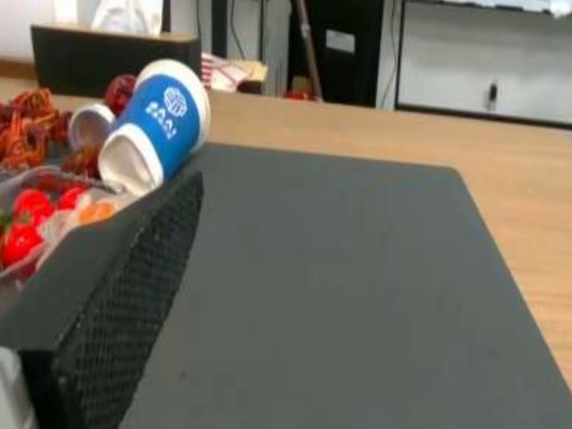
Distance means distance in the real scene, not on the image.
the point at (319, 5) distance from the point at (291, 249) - 242.1 centimetres
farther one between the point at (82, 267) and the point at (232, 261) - the point at (232, 261)
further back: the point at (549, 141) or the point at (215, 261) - the point at (549, 141)
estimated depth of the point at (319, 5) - 265.0 centimetres
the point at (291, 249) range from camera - 42.0 centimetres
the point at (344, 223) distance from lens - 45.8 centimetres
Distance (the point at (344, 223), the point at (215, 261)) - 12.8 centimetres
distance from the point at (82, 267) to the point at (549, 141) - 78.8 centimetres
